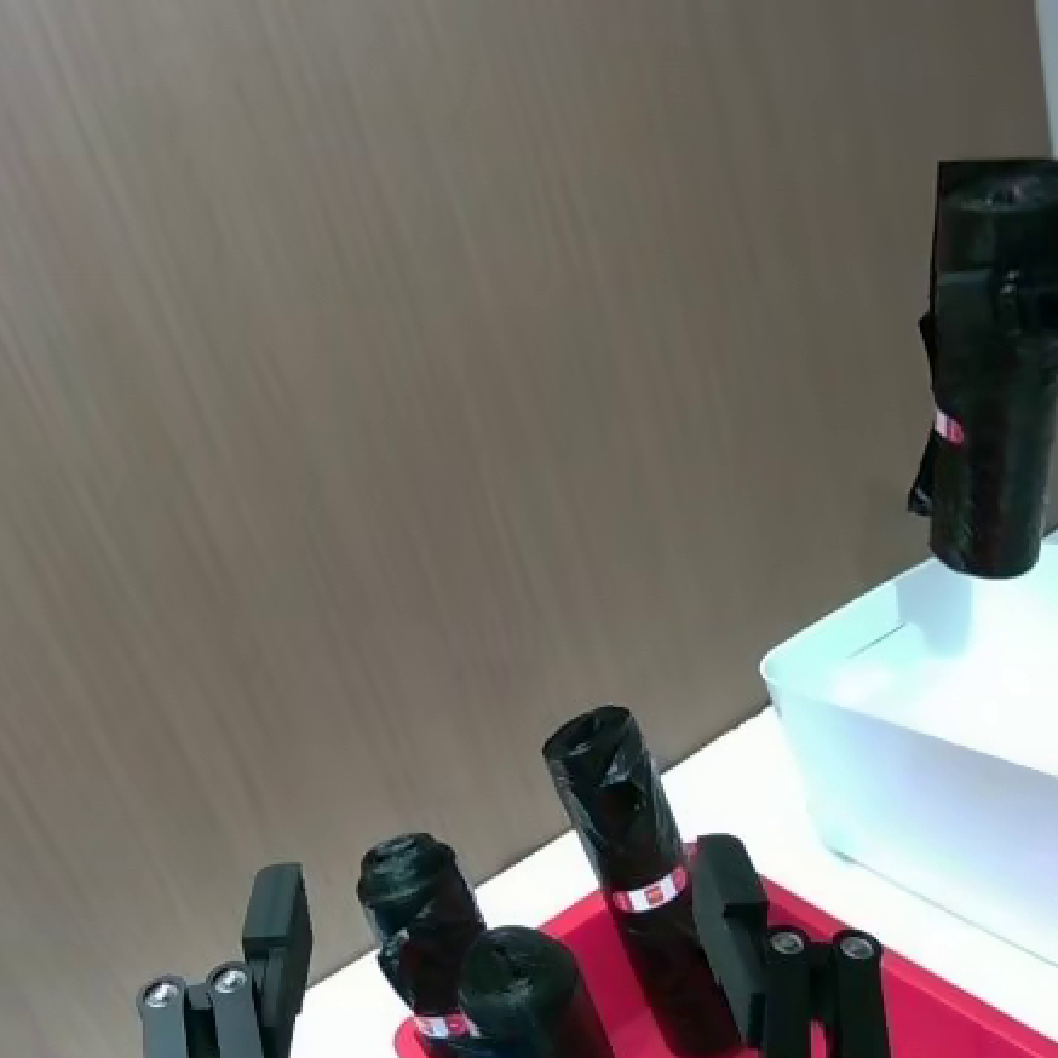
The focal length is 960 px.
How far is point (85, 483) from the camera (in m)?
0.48
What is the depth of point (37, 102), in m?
0.45
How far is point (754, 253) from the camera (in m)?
0.64
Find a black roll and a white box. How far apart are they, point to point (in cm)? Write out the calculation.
Black roll: pixel (599, 761), depth ≈ 39.5 cm
White box: pixel (950, 703), depth ≈ 58.3 cm
Offset in the image plane ≈ 24.3 cm
Depth offset = 58.3 − 39.5 = 18.8 cm
Straight-line distance = √(offset in the image plane² + depth offset²) = √(24.3² + 18.8²) = 30.7 cm
